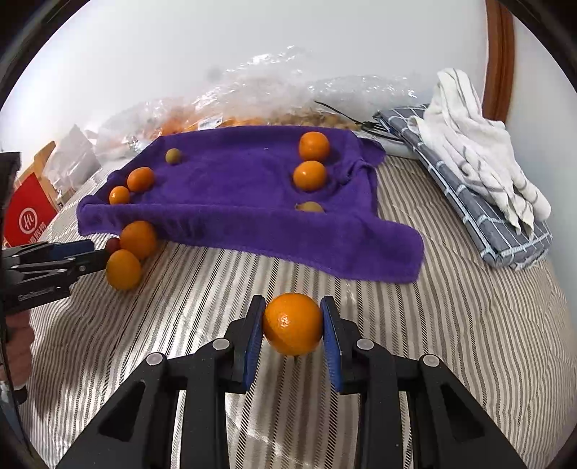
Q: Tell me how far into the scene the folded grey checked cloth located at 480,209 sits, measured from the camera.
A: The depth is 16.8 centimetres.
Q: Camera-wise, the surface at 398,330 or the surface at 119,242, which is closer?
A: The surface at 398,330 sits closer.
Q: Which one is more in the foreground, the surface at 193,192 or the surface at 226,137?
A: The surface at 193,192 sits closer.
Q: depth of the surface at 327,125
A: The surface at 327,125 sits about 34.4 centimetres away.
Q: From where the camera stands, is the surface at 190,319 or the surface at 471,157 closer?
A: The surface at 190,319, by the look of it.
